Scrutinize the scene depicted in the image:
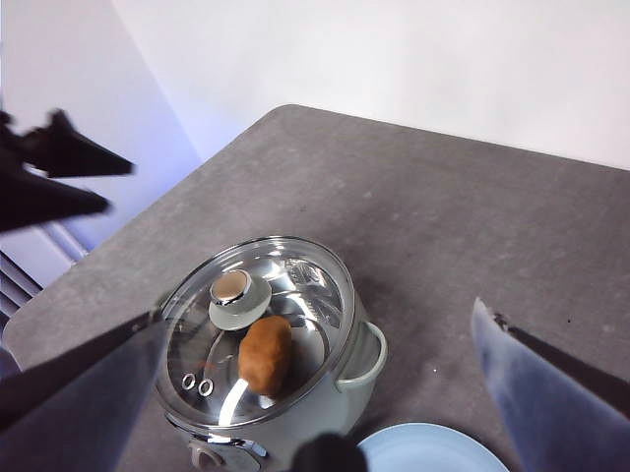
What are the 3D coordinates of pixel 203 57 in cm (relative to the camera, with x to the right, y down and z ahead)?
(-33.4, -49.6, 124.5)

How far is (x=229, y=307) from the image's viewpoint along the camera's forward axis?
452 millimetres

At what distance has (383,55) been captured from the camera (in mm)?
821

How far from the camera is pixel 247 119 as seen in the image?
131.4 cm

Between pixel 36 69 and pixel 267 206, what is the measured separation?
35.40 inches

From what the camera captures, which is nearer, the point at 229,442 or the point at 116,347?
the point at 116,347

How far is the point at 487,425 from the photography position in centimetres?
47.5

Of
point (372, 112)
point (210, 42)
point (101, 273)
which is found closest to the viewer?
point (101, 273)

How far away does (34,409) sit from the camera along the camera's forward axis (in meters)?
0.076

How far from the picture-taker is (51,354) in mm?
731

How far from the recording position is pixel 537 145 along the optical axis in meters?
0.733

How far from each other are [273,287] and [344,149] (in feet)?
1.403

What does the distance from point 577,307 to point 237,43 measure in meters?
0.942

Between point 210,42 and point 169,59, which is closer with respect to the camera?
point 210,42

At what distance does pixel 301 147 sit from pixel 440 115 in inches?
11.65

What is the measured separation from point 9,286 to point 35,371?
156.8 cm

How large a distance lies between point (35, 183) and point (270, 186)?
25.63 inches

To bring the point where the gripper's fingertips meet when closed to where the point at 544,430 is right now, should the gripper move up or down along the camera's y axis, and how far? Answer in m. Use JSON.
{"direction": "down", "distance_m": 0.017}

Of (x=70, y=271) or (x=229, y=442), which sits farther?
(x=70, y=271)

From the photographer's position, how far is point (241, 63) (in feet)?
3.745

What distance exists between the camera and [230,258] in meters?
0.552

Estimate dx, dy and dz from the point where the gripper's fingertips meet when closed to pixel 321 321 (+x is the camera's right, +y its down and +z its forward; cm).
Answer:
(-0.2, 8.5, 43.5)

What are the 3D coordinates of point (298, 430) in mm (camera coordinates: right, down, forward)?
(-24, 192, 437)

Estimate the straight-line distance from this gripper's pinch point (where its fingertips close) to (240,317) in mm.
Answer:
341

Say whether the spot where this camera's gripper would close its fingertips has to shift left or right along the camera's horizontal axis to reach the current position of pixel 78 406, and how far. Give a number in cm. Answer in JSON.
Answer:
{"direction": "left", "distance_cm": 4.8}

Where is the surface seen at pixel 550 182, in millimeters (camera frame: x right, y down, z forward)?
(348, -80, 682)

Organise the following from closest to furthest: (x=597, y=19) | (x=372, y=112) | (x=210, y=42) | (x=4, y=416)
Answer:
(x=4, y=416), (x=597, y=19), (x=372, y=112), (x=210, y=42)
